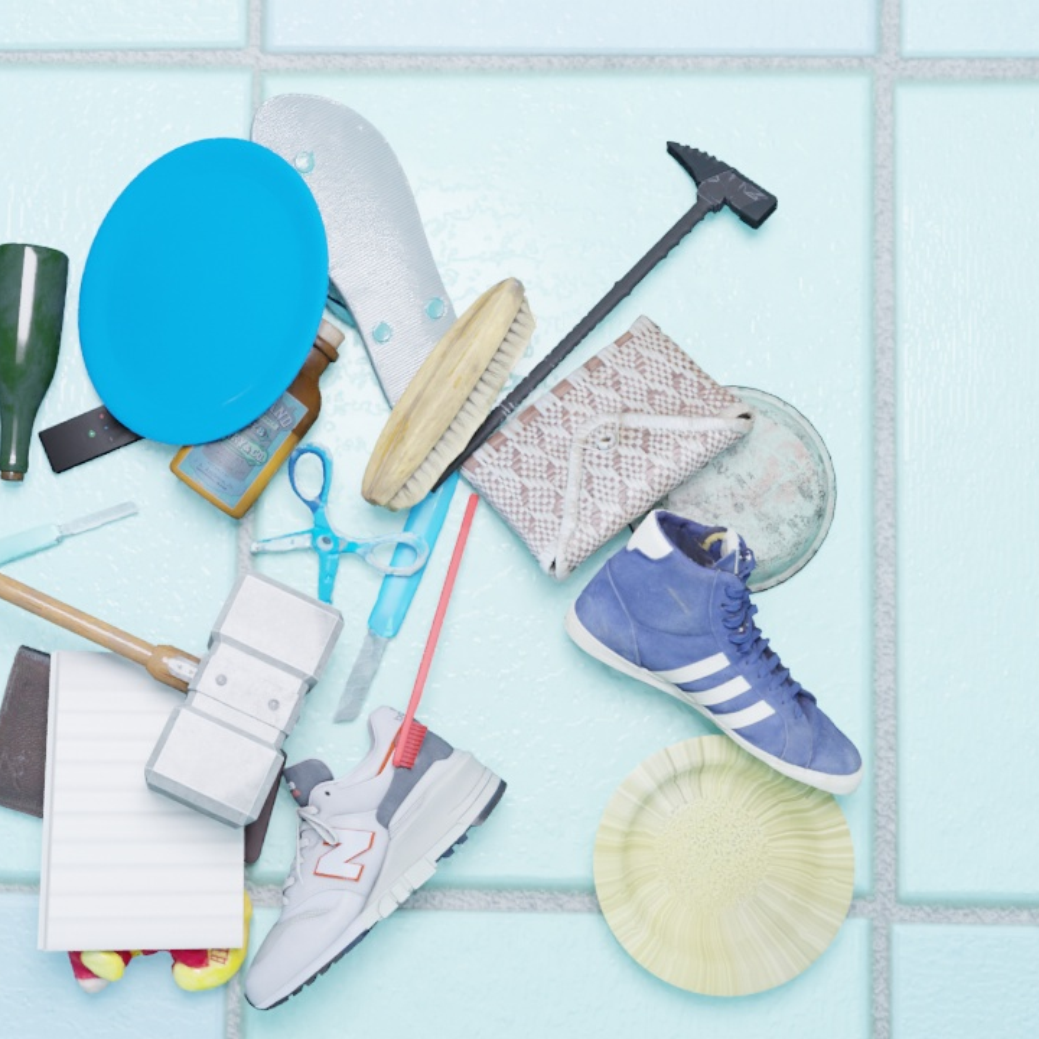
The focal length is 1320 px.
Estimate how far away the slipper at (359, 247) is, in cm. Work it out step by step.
Edge pixels: (270, 97), (413, 378)
Actual size across the line of sight ≈ 23.5 cm
Size in pixels = √((413 - 270)² + (378 - 97)²) = 315 px
Depth = focal length × actual size / size in pixels = 1320 × 23.5 / 315 = 98.5 cm
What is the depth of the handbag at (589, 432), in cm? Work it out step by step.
Edge pixels: (508, 526), (703, 370)
Actual size across the line of sight ≈ 17.9 cm
Size in pixels = √((703 - 508)² + (526 - 370)²) = 250 px
Depth = focal length × actual size / size in pixels = 1320 × 17.9 / 250 = 94.5 cm
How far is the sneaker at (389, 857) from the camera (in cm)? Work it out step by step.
Edge pixels: (249, 1003), (493, 772)
Actual size across the line of sight ≈ 24.3 cm
Size in pixels = √((493 - 249)² + (1003 - 772)²) = 336 px
Depth = focal length × actual size / size in pixels = 1320 × 24.3 / 336 = 95.5 cm
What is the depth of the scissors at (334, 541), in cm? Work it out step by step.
Edge pixels: (295, 447), (423, 567)
Actual size across the line of sight ≈ 12.9 cm
Size in pixels = √((423 - 295)² + (567 - 447)²) = 175 px
Depth = focal length × actual size / size in pixels = 1320 × 12.9 / 175 = 97.3 cm
